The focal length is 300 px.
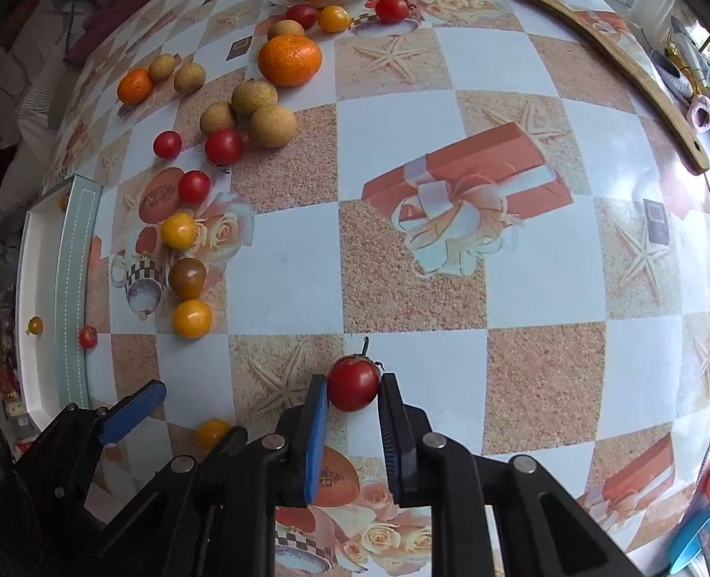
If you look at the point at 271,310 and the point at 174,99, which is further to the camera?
the point at 174,99

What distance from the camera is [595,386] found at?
0.107m

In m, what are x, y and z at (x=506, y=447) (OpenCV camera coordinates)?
(0.073, 0.074, 0.116)

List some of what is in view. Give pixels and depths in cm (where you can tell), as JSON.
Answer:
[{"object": "wooden board", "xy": [633, 76]}, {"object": "red stemmed tomato", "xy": [353, 383], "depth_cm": 10.9}]

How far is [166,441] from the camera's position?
16.2 centimetres

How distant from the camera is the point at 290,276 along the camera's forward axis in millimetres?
146

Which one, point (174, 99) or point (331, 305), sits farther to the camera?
point (174, 99)

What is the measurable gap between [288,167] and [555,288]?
14.7cm

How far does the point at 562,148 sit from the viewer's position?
4.63 inches

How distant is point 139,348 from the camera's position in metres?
0.172

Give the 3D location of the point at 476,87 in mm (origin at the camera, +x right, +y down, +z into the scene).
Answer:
(67, -112, 130)

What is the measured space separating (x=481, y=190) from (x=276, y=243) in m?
0.103

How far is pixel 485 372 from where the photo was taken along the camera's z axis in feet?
0.402

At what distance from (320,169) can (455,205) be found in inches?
2.71

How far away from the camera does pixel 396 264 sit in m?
0.135

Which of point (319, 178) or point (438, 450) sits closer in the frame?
point (438, 450)

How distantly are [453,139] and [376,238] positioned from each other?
65mm

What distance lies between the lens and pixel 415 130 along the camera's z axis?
0.136 m
